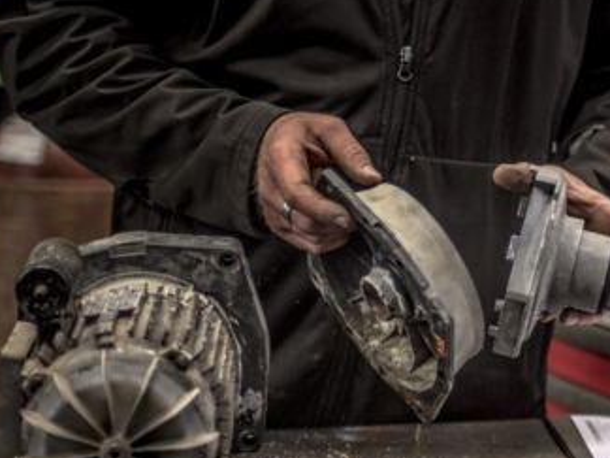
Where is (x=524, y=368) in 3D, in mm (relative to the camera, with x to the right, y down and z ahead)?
(247, 157, 1561)

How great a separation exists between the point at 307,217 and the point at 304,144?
0.08 metres

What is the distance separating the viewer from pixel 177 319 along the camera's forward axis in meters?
1.17

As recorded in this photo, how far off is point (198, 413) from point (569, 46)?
0.68 m

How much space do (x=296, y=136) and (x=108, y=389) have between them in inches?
12.3

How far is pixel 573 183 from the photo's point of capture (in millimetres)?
1294

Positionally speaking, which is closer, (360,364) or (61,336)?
(61,336)

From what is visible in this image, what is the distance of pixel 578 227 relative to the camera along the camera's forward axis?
3.89ft

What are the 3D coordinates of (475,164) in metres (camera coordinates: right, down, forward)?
(0.18, -0.07, 1.49)

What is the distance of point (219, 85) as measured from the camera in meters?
1.48

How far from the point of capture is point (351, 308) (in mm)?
1265

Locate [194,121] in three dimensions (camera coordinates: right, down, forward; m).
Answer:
(-0.11, -0.10, 1.36)

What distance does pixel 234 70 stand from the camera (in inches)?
57.6

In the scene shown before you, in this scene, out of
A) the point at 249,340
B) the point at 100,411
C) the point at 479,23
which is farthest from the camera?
the point at 479,23

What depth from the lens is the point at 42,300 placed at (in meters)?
1.15

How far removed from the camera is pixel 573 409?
7.47 feet

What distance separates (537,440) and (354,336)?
0.93 feet

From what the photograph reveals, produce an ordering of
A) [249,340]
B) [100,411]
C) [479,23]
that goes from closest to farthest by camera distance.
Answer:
[100,411] < [249,340] < [479,23]

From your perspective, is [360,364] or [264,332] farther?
[360,364]

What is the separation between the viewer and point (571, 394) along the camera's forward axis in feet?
7.46

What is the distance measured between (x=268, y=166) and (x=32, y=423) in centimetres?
33

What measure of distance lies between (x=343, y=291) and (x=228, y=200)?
0.49ft

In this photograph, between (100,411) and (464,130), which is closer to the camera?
(100,411)
